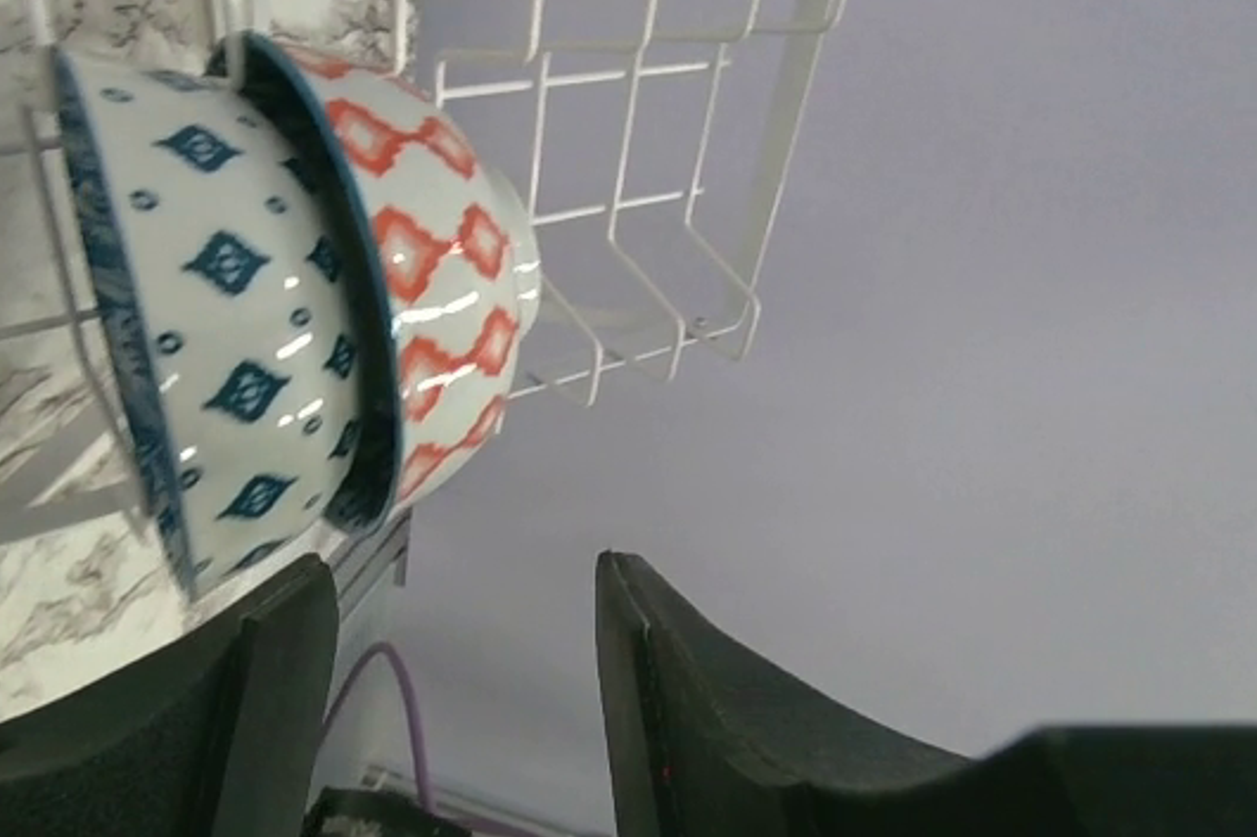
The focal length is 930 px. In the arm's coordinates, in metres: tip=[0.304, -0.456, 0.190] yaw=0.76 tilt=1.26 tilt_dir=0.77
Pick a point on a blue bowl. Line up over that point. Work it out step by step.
Blue bowl: at (231, 340)
Spot straight below the gripper: (190, 497)
Offset right in the image ≈ 0.020 m
Offset up in the image ≈ 0.018 m
Image right, in the arm's axes = (cos(yaw), sin(yaw)) = (cos(0.76), sin(0.76)) = (0.725, 0.689)
Image up, in the arm's axes = (-sin(yaw), cos(yaw)) = (-0.689, 0.725)
Move = offset right × image right + offset up × image up = 0.020 × (0.725, 0.689) + 0.018 × (-0.689, 0.725) = (0.002, 0.027) m
New position = tip + move = (0.304, -0.456) + (0.002, 0.027) = (0.306, -0.429) m
Distance to move = √(0.002² + 0.027²) = 0.027 m
Lined up to begin with (within 0.02 m)? 0.027 ≥ 0.02, so no
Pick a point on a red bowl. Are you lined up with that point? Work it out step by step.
Red bowl: at (442, 254)
Spot straight below the gripper: (190, 497)
Offset right in the image ≈ 0.056 m
Offset up in the image ≈ 0.016 m
Image right, in the arm's axes = (cos(yaw), sin(yaw)) = (cos(0.76), sin(0.76)) = (0.725, 0.689)
Image up, in the arm's axes = (-sin(yaw), cos(yaw)) = (-0.689, 0.725)
Move = offset right × image right + offset up × image up = 0.056 × (0.725, 0.689) + 0.016 × (-0.689, 0.725) = (0.030, 0.050) m
New position = tip + move = (0.304, -0.456) + (0.030, 0.050) = (0.334, -0.406) m
Distance to move = √(0.030² + 0.050²) = 0.058 m
Lined up (within 0.02 m)? 0.058 ≥ 0.02, so no
